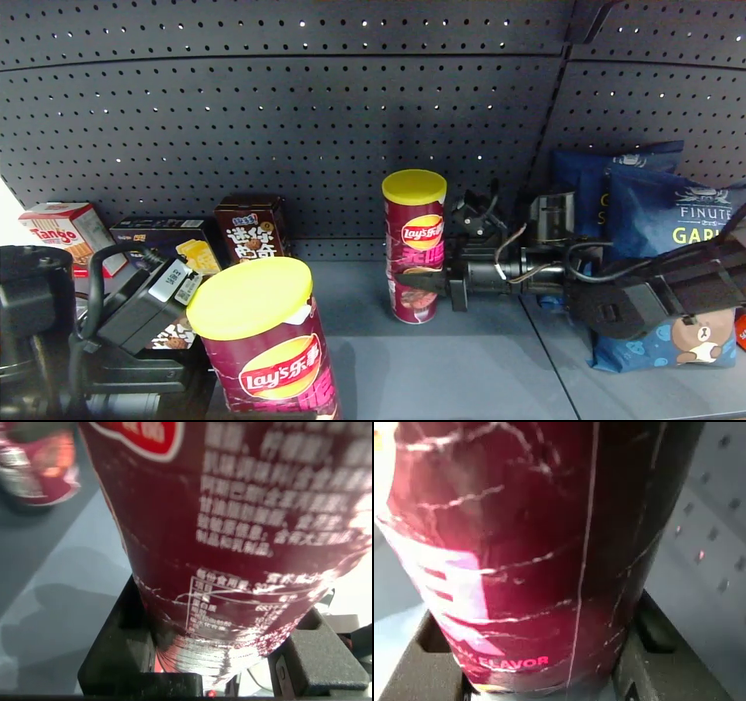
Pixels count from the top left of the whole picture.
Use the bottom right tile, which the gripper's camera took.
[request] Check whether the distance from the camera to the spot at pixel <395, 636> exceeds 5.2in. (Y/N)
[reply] Y.
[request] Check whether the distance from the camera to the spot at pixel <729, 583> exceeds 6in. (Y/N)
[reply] Y.
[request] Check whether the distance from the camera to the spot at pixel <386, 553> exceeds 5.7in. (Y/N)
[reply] Y.
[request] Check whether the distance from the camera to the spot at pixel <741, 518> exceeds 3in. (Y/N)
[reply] Y.
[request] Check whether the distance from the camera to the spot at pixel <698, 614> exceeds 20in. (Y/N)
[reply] N.
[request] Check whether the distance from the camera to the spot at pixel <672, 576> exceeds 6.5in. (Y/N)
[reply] Y.
